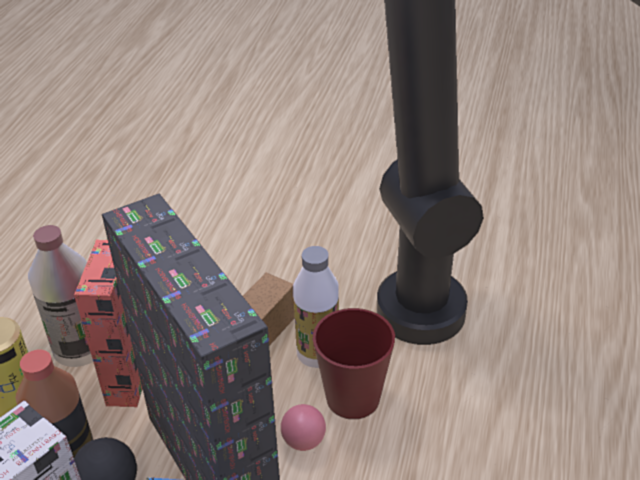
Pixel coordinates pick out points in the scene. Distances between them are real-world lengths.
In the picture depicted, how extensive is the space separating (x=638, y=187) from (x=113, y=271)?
0.813 metres

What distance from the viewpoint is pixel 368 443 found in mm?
940

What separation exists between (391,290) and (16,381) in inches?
17.97

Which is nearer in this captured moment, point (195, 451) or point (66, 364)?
point (195, 451)

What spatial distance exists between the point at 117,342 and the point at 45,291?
11.1cm

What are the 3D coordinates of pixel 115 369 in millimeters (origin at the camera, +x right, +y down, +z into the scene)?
(-227, 144, 941)

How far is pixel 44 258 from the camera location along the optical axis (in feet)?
3.095

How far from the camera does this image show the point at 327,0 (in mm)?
1806

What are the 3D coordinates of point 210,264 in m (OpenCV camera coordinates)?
(-0.093, 0.021, 0.720)

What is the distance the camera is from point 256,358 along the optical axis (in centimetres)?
67.8

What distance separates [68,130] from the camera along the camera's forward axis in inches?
56.51

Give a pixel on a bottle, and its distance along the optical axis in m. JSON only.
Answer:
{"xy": [57, 296], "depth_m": 0.956}

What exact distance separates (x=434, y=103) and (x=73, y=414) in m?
0.484

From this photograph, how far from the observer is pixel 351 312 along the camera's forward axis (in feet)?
3.137

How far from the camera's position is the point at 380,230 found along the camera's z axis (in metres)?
1.221

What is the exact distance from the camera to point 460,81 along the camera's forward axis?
60.58 inches

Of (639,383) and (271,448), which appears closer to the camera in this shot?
(271,448)

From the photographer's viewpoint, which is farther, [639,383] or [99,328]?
[639,383]
